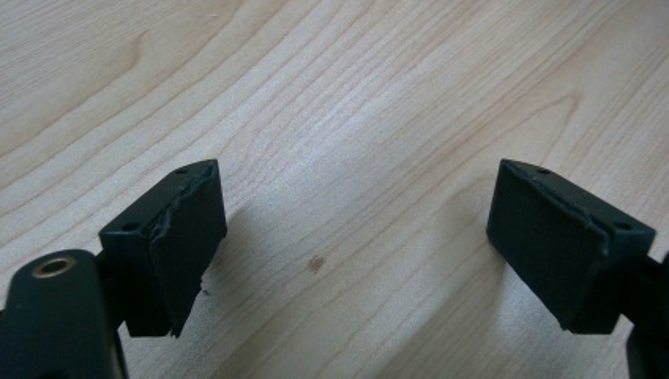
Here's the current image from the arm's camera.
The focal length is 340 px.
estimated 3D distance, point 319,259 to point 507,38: 11.6 cm
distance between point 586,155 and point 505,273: 5.4 cm
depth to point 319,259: 10.0 cm
